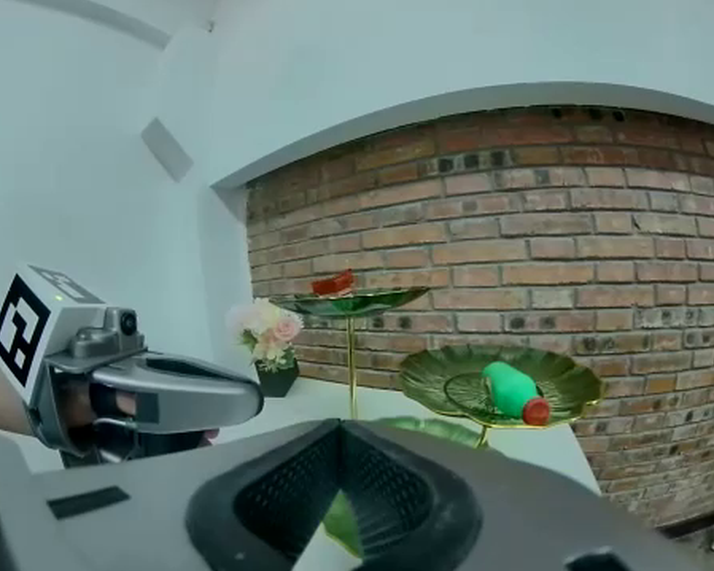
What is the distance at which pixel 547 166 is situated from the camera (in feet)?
1.570

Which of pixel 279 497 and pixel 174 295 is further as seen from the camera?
pixel 174 295

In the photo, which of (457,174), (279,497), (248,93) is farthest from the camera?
(248,93)

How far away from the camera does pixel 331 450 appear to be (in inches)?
3.68

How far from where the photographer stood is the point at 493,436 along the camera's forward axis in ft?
1.117

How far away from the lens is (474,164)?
1.813 feet

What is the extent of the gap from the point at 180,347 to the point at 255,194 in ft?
2.049

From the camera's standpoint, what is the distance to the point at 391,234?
2.140ft

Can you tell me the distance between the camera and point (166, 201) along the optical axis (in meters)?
0.715

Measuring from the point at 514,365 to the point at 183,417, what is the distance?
328 mm

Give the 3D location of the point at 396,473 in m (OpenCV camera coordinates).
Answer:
(0.014, 0.064, 0.068)

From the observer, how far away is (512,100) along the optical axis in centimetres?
43.6

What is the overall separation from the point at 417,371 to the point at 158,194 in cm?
98.3

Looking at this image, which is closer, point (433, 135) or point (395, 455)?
point (395, 455)

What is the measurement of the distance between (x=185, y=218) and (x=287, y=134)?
470 millimetres

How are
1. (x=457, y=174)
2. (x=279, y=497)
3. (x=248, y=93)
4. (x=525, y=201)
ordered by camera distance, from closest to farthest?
(x=279, y=497) → (x=525, y=201) → (x=457, y=174) → (x=248, y=93)

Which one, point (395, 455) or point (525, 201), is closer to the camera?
point (395, 455)

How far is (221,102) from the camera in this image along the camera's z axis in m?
0.686

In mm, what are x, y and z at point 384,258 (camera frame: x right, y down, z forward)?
(75, -75, 665)

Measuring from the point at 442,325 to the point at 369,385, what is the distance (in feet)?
0.954

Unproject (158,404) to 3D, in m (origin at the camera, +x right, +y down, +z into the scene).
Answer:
(-0.112, 0.066, 0.102)

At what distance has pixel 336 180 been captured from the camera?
71.2 cm

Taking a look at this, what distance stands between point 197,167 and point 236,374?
87.1 centimetres
